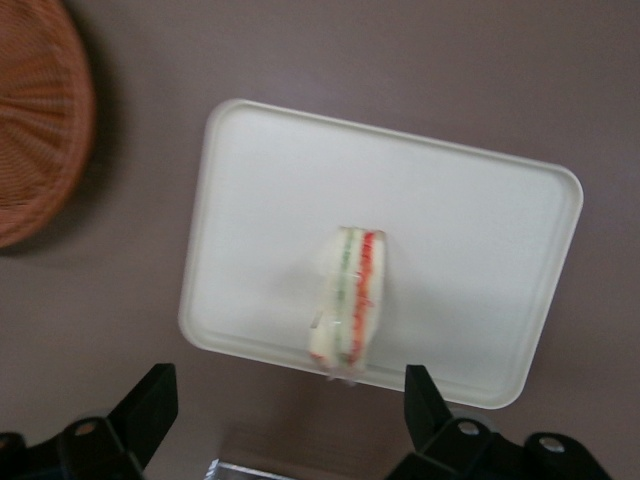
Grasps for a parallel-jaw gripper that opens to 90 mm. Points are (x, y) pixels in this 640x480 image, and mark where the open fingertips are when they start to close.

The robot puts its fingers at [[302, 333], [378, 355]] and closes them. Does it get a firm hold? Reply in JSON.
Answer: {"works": true}

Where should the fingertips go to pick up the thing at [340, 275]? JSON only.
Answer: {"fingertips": [[306, 324], [389, 332]]}

